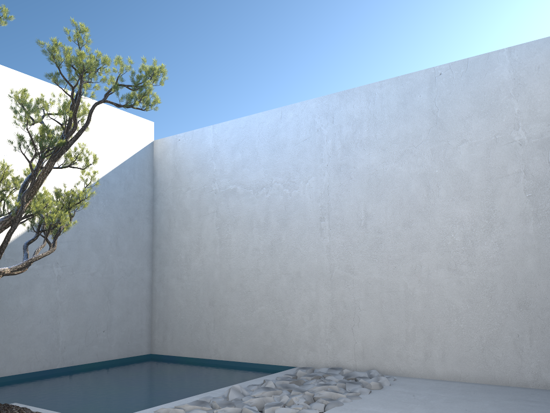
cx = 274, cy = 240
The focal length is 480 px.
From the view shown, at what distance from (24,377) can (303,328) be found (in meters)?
2.78

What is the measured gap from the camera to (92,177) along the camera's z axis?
3618mm

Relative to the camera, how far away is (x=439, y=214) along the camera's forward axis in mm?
4145

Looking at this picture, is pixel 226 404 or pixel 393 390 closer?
pixel 226 404

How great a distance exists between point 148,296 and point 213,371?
5.24 ft

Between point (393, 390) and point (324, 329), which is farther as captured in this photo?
point (324, 329)

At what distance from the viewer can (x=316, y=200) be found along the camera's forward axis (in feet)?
15.9

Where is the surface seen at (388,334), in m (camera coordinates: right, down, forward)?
(1.03, 0.85, 4.31)

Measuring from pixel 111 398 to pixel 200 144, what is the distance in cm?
319

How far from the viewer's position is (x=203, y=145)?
576cm

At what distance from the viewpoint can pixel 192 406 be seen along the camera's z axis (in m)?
3.10

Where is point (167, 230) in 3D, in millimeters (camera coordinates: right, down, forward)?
(-1349, -133, 5981)

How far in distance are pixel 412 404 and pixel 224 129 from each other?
12.2ft

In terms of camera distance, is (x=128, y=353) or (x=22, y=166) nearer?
(x=22, y=166)

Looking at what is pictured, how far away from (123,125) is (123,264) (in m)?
1.71

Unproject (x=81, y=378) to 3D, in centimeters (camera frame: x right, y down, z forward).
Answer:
(-186, 133, 458)

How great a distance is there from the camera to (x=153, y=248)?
6.09 meters

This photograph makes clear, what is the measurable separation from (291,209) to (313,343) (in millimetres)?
1389

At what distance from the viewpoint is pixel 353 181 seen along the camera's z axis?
4625 mm

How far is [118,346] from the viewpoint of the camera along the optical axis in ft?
18.3

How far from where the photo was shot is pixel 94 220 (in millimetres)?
5414

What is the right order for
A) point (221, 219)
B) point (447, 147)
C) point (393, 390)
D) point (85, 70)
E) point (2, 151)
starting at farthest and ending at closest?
point (221, 219)
point (2, 151)
point (447, 147)
point (393, 390)
point (85, 70)

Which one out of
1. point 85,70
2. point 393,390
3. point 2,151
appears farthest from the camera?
point 2,151
